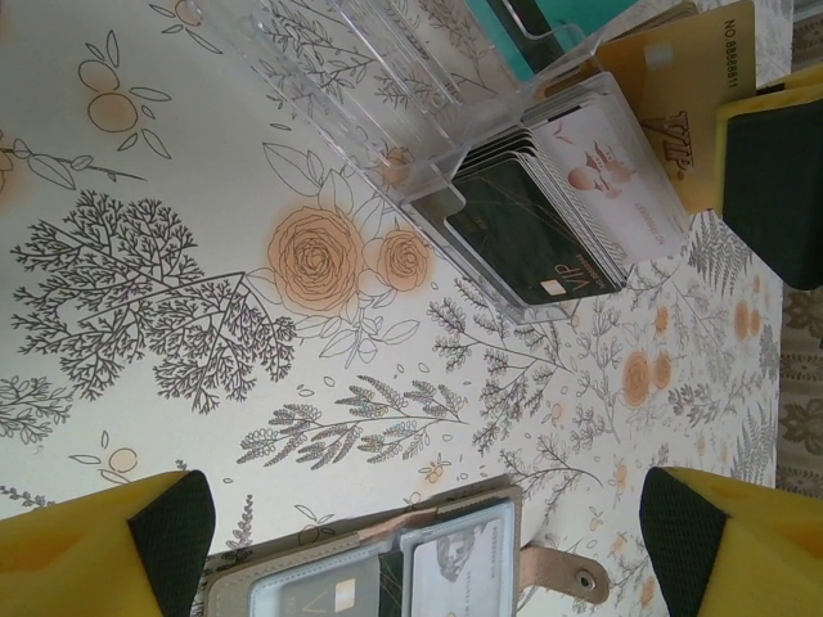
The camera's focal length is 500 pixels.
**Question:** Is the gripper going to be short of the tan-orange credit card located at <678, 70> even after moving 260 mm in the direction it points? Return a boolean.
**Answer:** false

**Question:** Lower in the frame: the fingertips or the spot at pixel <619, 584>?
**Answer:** the spot at pixel <619, 584>

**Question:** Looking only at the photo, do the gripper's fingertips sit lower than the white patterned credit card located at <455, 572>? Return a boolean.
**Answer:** false

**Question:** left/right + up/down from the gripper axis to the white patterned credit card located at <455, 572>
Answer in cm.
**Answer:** 1.6 cm right; 13.3 cm down

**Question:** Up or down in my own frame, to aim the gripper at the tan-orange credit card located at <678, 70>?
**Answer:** up

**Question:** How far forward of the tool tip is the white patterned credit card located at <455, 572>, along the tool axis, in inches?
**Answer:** 3.2 in

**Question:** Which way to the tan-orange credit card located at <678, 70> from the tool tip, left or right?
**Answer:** right

